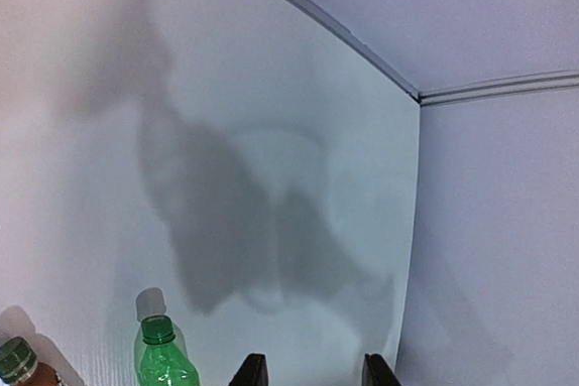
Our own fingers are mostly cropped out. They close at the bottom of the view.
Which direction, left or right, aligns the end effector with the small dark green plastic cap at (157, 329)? That's left.
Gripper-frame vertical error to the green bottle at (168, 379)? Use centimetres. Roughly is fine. You'd move 18 centimetres down.
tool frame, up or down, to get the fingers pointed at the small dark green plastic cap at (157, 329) Go down.
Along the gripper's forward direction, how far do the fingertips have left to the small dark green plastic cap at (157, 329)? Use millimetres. It's 134 millimetres.
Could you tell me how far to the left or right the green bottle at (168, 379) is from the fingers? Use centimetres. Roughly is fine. Maybe 14 centimetres left.
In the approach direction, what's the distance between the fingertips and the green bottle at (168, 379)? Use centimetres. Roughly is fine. 11 centimetres from the fingertips.
